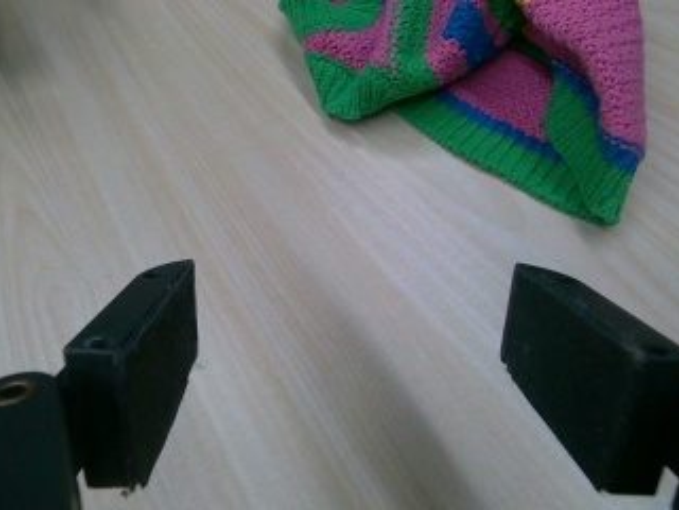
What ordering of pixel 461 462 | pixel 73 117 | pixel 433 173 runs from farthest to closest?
pixel 73 117
pixel 433 173
pixel 461 462

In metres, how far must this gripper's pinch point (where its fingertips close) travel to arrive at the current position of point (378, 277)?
0.061

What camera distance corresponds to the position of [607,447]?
0.073 meters

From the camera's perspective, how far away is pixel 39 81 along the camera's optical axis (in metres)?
0.251

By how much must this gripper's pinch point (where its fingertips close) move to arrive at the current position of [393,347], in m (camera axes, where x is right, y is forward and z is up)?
(0.018, 0.046, -0.023)

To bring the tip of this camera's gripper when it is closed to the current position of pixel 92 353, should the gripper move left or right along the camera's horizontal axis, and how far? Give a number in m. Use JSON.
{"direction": "left", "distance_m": 0.035}

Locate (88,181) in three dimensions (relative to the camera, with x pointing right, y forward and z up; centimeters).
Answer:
(-12.0, 21.1, 3.5)

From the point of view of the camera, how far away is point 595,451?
0.075 m

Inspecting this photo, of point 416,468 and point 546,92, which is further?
point 546,92

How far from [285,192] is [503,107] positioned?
0.098 meters

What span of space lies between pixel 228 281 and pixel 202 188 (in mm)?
49

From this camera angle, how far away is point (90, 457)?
0.066 m

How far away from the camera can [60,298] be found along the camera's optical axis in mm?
183

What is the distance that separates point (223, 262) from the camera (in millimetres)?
182

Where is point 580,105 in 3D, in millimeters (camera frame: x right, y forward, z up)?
(88, 176, 55)

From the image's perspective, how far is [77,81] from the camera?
0.809 ft

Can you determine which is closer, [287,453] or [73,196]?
[287,453]

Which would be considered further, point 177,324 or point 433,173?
point 433,173

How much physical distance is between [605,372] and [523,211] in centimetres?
11.4

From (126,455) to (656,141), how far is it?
0.679 ft

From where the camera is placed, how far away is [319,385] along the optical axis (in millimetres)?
156

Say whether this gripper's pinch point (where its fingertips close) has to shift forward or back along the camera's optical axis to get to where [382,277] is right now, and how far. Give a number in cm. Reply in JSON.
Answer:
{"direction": "forward", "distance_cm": 5.9}

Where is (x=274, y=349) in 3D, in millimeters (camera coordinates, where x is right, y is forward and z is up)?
(-23, 163, -34)

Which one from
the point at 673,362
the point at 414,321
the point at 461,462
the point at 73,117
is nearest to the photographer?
the point at 673,362

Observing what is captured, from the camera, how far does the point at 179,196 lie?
20.0 centimetres

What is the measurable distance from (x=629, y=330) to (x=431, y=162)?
5.10 inches

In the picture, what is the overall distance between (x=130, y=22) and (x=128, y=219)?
5.71 inches
